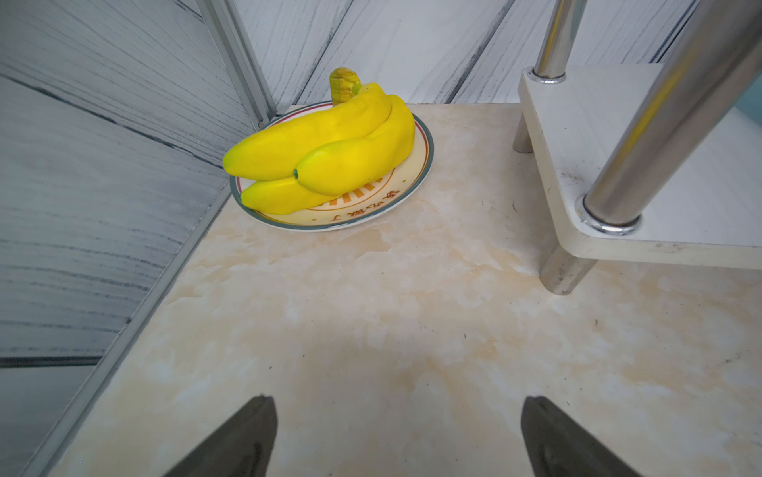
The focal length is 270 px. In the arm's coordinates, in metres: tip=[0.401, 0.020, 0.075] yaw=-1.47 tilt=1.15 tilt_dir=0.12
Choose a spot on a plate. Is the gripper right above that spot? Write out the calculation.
Plate: pixel (379, 196)
Going straight down, the gripper lands at: (397, 432)
Gap right in the picture ≈ -0.011 m
Gap up in the picture ≈ 0.168 m
Picture right, in the arm's axes = (cos(yaw), sin(yaw)) = (cos(-1.47), sin(-1.47)) = (0.101, -0.995)
Picture up, in the arm's axes = (-sin(yaw), cos(yaw)) = (0.995, 0.101)
Move = gap right × picture right + gap up × picture up = -0.011 × (0.101, -0.995) + 0.168 × (0.995, 0.101) = (0.166, 0.028) m
Goal = tip + move = (0.401, 0.020) + (0.166, 0.028) = (0.567, 0.048) m
Length of the move = √(0.166² + 0.028²) = 0.168 m
Lined up (within 0.02 m)? 0.168 ≥ 0.02, so no
